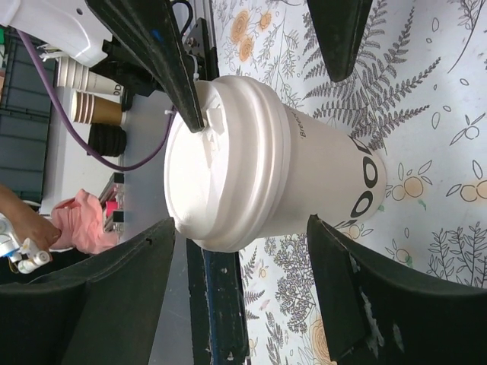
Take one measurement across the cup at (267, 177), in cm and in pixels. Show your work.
Actual size ≈ 8.2 cm
Opposite edges: (223, 251), (305, 115)
Apparent size = sqrt((305 - 223)^2 + (251 - 115)^2) = 159 px
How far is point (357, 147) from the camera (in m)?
0.19
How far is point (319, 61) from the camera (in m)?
0.26
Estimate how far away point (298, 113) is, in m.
0.16
